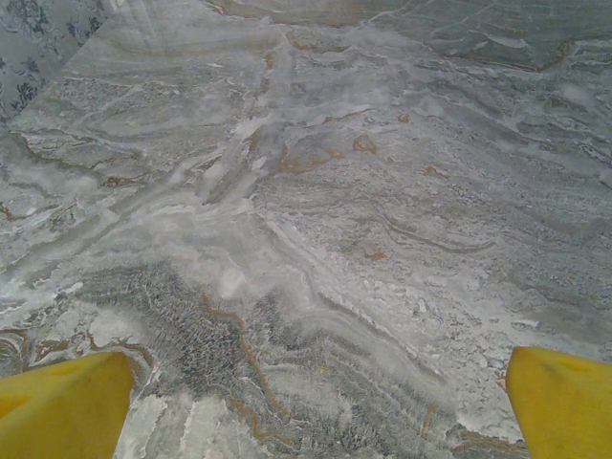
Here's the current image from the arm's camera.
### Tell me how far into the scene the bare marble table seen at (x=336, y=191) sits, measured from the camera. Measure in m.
Approximately 0.197 metres.

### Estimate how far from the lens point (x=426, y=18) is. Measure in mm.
It's 301 millimetres away.

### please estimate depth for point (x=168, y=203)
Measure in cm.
19.9 centimetres.

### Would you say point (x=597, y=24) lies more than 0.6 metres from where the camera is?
No

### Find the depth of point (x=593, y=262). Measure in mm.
164 millimetres, roughly.

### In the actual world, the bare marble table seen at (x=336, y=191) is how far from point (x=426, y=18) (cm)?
About 20.1 centimetres apart.

